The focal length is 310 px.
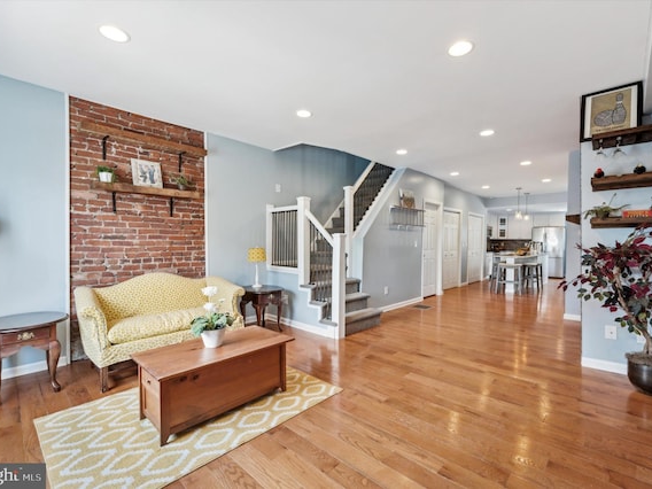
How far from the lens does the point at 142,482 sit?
1614mm

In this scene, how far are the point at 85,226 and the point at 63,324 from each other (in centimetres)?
97

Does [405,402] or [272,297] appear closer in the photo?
[405,402]

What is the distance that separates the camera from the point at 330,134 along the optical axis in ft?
13.4

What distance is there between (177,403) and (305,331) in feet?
7.97

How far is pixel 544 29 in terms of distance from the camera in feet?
6.39

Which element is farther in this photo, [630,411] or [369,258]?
[369,258]

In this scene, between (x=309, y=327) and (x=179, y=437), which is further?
(x=309, y=327)

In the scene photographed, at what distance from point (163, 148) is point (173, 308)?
1878 millimetres

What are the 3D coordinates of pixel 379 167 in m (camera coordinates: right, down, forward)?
(1.04, -1.49, 6.02)

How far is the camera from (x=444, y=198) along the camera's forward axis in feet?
24.3

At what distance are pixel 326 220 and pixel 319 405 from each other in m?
4.06

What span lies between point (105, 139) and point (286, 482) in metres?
3.60

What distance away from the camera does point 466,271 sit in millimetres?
8660

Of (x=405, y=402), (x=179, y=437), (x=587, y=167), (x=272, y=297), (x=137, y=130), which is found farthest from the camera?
(x=272, y=297)

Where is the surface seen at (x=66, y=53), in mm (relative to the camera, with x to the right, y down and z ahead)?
(-1946, -1435, 2412)

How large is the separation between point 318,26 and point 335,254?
2.50 meters

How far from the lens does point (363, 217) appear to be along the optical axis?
17.1ft

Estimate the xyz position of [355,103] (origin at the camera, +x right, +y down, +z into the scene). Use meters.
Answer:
(0.30, -1.41, 3.13)

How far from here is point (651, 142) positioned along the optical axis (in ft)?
8.93

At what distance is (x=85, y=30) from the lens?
211cm

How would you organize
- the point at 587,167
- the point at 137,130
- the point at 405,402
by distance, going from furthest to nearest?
1. the point at 137,130
2. the point at 587,167
3. the point at 405,402

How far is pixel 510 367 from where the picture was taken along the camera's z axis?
3062 mm
